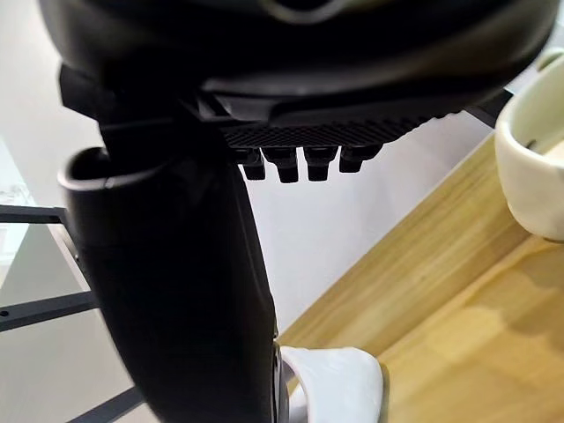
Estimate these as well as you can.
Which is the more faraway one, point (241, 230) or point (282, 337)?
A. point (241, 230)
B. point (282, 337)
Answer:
B
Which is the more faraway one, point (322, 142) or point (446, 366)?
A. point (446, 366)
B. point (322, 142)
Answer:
A
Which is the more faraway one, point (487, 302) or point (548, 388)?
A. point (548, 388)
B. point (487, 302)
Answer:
B
